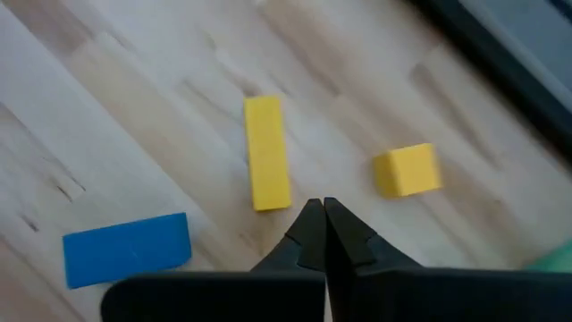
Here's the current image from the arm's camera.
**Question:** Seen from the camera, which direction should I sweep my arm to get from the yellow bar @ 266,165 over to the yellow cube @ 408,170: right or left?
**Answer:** Right.

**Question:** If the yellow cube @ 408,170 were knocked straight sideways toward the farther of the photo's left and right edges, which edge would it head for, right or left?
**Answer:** Left.

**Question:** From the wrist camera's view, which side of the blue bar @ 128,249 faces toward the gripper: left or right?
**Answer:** Right.

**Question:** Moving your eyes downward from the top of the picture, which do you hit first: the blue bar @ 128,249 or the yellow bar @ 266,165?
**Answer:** The yellow bar.

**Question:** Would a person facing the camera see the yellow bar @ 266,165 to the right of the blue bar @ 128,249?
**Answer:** No.

